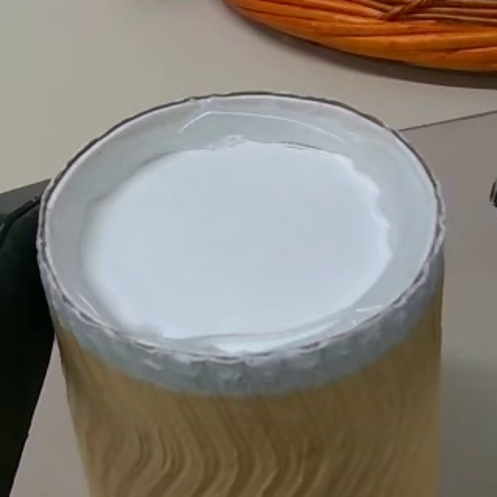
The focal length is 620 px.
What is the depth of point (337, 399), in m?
0.07
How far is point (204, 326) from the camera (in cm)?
6.9
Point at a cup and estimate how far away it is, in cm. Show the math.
Pixel: (239, 246)
Opposite edges: (52, 310), (440, 310)
Span in pixels = 440 - 52 = 388 px
Real span ~ 4.8 cm
Distance from the camera = focal length * real span / span in pixels = 620 * 4.8 / 388 = 7.7 cm
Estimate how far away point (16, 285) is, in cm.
7.5
